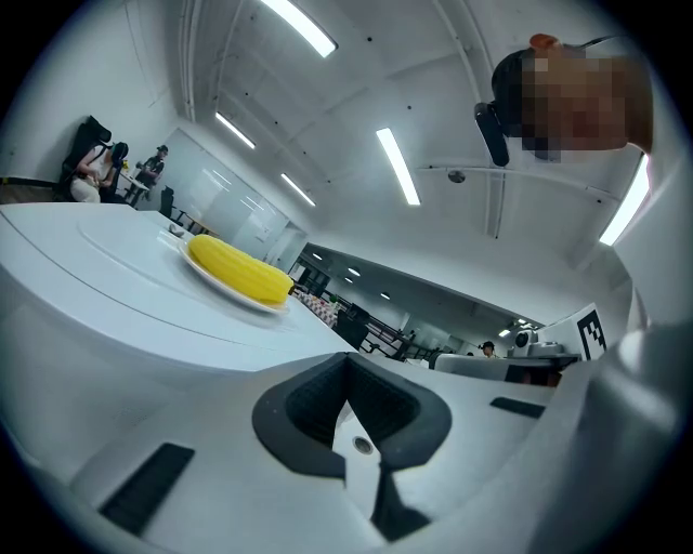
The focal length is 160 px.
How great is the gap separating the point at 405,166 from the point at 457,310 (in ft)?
15.681

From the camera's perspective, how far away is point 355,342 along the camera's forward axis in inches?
75.82

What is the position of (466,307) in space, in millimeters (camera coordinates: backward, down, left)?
(-4539, 1091, -3909)

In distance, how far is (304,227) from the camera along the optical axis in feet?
18.123

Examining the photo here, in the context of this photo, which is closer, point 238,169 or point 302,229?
point 238,169

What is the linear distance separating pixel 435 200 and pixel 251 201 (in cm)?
481.9

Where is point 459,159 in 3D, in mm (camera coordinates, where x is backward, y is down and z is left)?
(-1856, -1725, -1714)

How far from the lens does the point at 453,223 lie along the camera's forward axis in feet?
9.711

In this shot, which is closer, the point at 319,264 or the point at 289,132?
the point at 289,132

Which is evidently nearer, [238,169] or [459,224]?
[459,224]

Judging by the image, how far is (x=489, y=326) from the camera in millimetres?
4082

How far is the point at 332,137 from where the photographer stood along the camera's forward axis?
9.590 feet

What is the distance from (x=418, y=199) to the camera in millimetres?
2129

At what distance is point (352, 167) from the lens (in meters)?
3.465

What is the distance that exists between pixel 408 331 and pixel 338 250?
369.3cm

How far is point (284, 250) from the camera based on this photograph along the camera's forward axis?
523.0 cm

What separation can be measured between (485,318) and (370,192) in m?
5.221

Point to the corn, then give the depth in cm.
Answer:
(238,271), 18.0 cm
